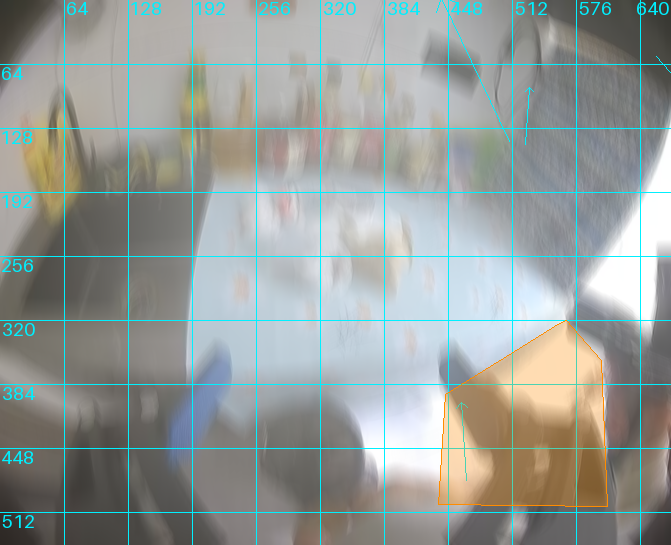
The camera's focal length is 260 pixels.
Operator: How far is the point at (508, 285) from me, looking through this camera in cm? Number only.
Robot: 48.4
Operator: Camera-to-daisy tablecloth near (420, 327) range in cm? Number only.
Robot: 36.7
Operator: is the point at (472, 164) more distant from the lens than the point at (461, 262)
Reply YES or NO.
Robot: YES
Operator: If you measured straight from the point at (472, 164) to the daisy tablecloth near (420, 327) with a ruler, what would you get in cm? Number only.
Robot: 57.5
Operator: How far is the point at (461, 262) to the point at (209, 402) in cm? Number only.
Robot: 51.1
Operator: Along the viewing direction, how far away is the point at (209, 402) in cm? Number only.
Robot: 8.6
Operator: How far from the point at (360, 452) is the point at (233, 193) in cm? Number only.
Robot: 64.5
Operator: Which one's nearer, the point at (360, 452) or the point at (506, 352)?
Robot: point at (360, 452)
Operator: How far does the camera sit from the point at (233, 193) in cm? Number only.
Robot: 46.1
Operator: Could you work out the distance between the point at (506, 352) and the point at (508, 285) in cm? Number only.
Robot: 29.7
